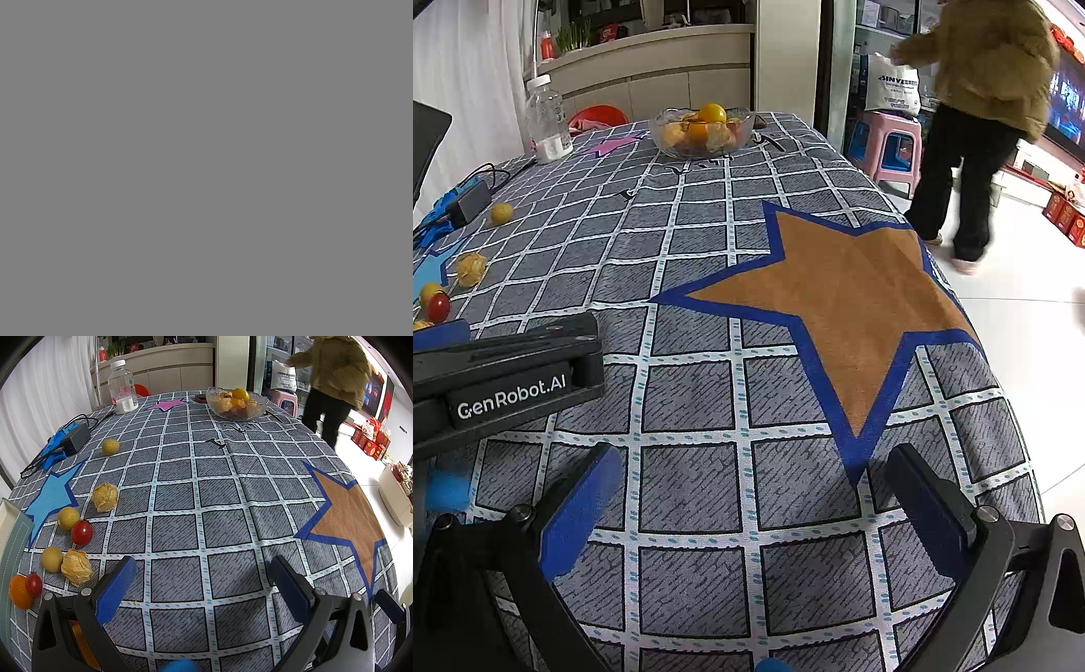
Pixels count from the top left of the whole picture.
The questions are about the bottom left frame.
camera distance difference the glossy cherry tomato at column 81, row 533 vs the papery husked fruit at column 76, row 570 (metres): 0.022
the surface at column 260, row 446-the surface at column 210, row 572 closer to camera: surface at column 210, row 572
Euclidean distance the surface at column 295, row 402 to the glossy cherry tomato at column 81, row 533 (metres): 1.830
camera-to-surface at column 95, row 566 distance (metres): 0.107
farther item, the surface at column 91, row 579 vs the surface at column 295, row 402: surface at column 295, row 402
